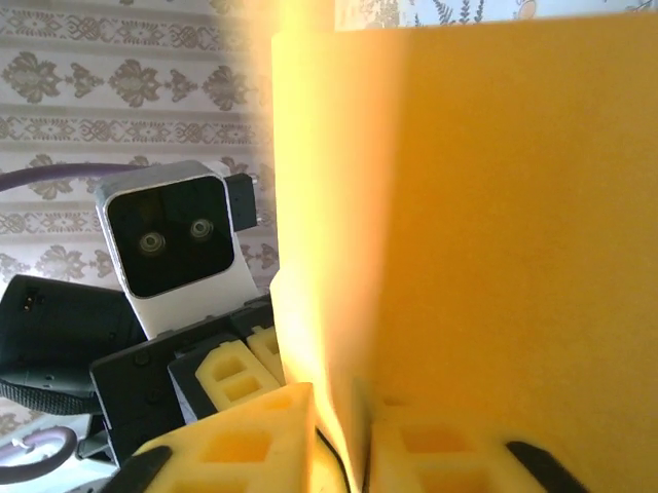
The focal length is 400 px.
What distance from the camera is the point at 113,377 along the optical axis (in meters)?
0.140

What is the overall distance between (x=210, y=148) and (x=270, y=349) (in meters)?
0.568

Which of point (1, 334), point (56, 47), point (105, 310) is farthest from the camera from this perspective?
point (56, 47)

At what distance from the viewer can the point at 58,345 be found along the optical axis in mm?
190

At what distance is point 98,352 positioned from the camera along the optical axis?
0.645 ft

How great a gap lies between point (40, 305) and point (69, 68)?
52.4 centimetres

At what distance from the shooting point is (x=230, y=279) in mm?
169

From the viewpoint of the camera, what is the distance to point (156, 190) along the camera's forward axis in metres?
0.139

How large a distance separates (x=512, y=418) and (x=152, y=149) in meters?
0.661

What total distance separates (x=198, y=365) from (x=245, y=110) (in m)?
0.580

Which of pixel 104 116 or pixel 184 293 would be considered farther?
pixel 104 116

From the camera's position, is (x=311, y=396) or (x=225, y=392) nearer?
(x=311, y=396)

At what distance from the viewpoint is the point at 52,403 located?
19.9 cm

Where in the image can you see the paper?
(495, 205)

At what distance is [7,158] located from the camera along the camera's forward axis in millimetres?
573

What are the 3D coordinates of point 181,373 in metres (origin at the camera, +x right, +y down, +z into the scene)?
(-0.049, 0.041, 0.130)

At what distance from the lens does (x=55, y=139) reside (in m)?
0.583

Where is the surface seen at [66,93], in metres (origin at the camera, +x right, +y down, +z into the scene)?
(-0.384, -0.220, 0.573)
